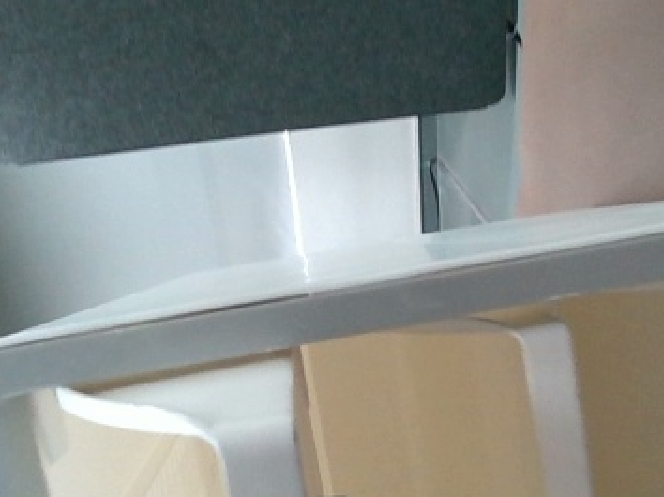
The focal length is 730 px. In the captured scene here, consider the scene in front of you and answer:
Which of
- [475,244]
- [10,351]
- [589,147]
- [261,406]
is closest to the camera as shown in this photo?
[261,406]

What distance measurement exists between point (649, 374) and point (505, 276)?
76mm

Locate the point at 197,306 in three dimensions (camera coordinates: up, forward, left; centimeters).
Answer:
(-1.3, 16.3, 3.0)

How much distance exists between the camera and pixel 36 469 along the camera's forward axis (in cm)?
17.1

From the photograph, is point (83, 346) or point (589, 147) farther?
point (589, 147)

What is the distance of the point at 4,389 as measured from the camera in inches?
6.24

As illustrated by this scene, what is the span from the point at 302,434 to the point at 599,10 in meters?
0.420

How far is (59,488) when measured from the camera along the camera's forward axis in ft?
0.595

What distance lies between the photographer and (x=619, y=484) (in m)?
0.209

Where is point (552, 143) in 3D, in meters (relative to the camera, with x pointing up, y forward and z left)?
(0.082, 0.570, -0.173)

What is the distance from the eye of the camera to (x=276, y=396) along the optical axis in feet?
0.455

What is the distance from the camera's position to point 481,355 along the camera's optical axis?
0.710 feet

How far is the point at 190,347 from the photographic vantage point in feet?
0.530

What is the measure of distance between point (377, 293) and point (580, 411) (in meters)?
0.059

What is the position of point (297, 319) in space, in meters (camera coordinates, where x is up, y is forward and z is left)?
(-0.016, 0.162, 0.008)

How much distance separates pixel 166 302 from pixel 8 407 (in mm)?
44

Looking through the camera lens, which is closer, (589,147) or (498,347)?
(498,347)

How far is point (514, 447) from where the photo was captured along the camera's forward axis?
0.193 meters

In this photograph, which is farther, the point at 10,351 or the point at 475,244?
the point at 475,244

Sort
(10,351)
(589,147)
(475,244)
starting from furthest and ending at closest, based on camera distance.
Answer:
(589,147)
(475,244)
(10,351)

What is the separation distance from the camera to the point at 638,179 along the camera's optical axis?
439 millimetres

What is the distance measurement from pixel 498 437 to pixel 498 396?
0.043ft

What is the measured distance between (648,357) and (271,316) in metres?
0.116
